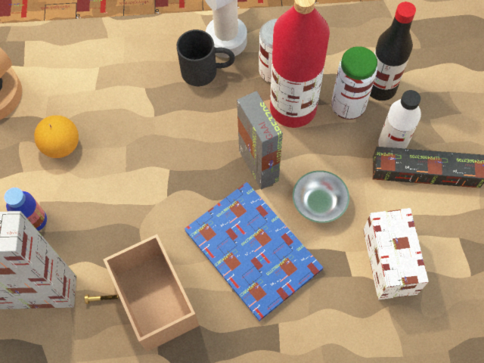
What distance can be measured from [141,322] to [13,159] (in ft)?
1.29

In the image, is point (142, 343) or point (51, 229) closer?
point (142, 343)

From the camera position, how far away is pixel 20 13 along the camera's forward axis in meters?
2.15

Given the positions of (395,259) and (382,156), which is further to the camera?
(382,156)

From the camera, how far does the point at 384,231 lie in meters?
1.07

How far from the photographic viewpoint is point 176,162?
1.22 m

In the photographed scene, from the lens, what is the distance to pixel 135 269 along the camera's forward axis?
1.13 metres

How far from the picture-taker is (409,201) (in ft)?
3.87

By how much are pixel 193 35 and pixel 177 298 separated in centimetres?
48.3

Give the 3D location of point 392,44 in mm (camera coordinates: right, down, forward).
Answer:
(251, -228, 1120)

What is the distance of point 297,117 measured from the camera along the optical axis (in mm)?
1208

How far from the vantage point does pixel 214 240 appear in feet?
3.75

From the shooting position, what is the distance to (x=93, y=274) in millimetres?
1134

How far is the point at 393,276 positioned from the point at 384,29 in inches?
21.01

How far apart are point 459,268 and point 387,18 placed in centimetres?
52.2

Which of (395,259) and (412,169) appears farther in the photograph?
(412,169)

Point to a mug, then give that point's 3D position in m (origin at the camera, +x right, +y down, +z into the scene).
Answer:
(199,49), at (-0.082, -0.253, 1.284)

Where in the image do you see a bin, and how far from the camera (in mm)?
(151,293), 1116 mm

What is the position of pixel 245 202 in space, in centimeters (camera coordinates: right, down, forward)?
(0.6, 3.6, 117.0)
